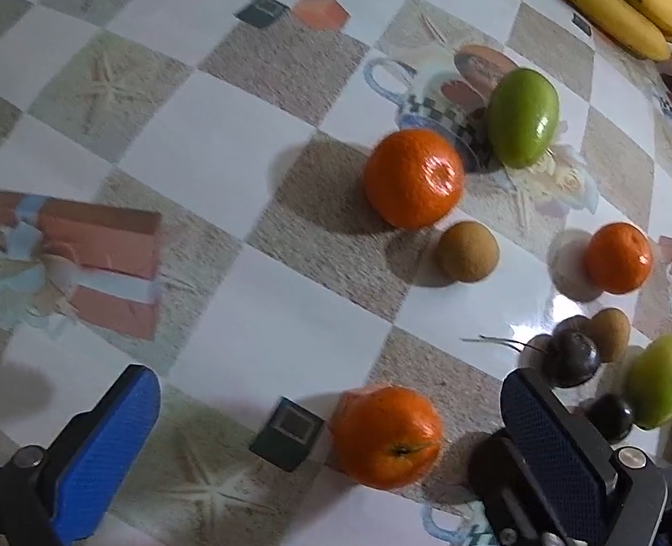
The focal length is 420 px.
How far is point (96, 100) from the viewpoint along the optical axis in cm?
15.9

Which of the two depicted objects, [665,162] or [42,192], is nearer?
[42,192]

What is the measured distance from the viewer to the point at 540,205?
19.4cm

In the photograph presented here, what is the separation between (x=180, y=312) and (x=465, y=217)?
0.423 ft

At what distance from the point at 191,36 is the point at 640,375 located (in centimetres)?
28.7

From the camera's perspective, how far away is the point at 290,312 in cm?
15.8

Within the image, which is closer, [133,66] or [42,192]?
[42,192]

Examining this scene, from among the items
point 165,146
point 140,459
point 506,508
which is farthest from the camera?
point 165,146

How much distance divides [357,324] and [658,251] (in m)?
0.20

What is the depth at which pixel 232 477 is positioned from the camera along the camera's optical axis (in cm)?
13.9

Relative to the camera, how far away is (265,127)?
0.17m

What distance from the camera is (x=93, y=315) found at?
14.1 cm

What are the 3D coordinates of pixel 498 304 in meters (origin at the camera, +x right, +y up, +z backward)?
(0.072, -0.015, -0.176)

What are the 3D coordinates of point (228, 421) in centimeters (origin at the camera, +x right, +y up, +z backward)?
(-3.9, -5.5, -14.4)

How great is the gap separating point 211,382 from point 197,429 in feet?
0.06

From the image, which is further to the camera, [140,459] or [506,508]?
[140,459]

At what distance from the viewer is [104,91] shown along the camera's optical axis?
0.529 feet

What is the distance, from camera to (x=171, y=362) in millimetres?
144

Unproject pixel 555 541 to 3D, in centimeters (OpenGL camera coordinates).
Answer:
(5.7, -7.1, -8.2)

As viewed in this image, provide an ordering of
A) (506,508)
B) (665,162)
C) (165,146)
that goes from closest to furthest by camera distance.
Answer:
(506,508) < (165,146) < (665,162)

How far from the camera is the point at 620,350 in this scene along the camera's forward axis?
0.530 ft

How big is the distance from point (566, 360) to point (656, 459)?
12.1cm

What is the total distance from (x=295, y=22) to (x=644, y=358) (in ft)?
0.83
